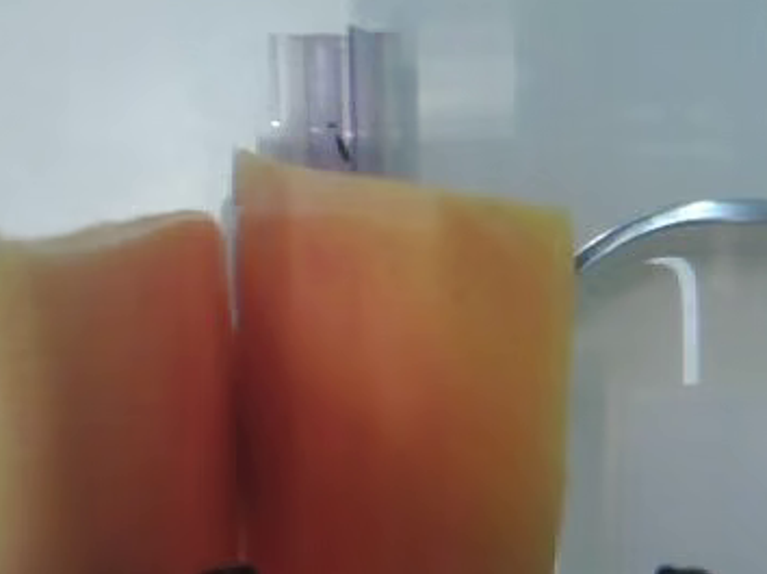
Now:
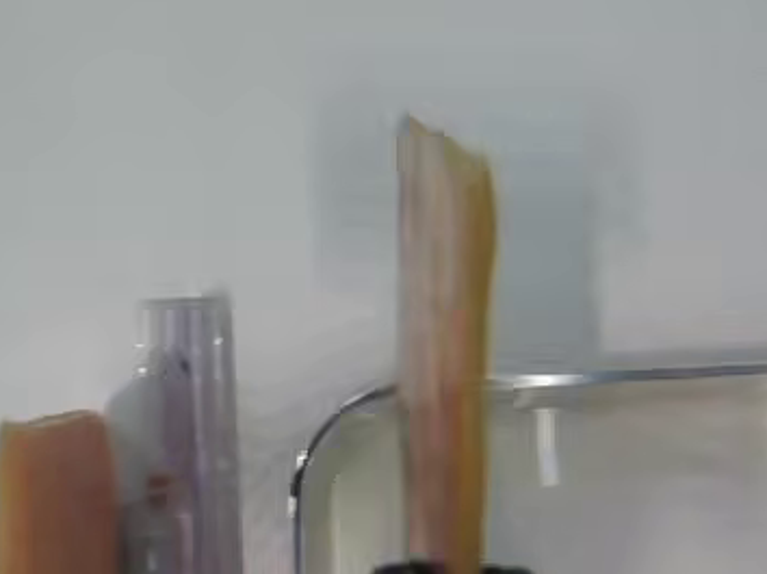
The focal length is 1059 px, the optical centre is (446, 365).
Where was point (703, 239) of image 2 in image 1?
out of view
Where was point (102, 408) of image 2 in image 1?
[215, 207]
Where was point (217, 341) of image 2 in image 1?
[391, 115]
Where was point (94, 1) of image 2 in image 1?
out of view
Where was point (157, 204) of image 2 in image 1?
out of view
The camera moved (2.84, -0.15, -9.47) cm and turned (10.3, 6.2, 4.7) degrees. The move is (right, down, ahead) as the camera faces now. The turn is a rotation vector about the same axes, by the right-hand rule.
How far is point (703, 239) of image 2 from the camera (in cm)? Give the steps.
Same point in image 1: out of view, so can't triangulate
Depth ≈ 28.1 cm
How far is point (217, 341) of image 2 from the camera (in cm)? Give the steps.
Same point in image 1: (391, 115)
Lens distortion: small
With the camera's turn undone = (391, 115) rotated by (-10.3, -6.2, -4.7) degrees = (265, 318)
Parallax in x = 265 − 217 = 48 px
Pixels from centre = 265 − 446 = -181 px
Depth = (focal length × move right − pixels from centre × move ahead) ÷ parallax = (1059 × 2.84 − (-181) × (-9.47)) ÷ 48 = (3007.56 − 1714.07) ÷ 48 = 1293.49 ÷ 48 = 26.9 cm
